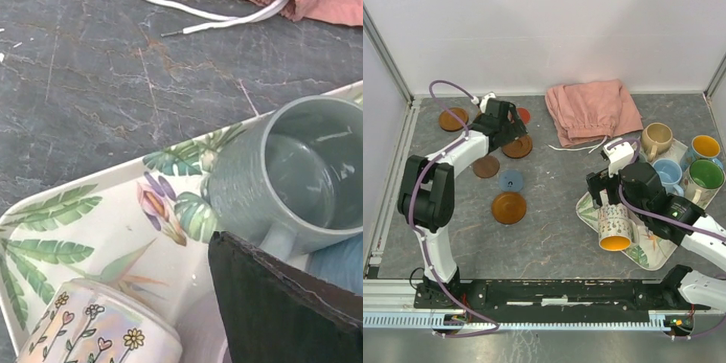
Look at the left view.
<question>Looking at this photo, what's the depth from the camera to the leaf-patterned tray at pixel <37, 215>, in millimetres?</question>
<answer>328mm</answer>
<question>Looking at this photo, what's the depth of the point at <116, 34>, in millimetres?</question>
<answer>384mm</answer>
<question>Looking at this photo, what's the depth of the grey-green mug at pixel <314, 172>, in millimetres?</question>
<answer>379mm</answer>
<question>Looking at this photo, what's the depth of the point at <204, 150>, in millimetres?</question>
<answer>371mm</answer>
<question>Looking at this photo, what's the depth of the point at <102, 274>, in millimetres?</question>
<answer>331mm</answer>
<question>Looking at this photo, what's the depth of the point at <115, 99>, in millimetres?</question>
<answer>371mm</answer>
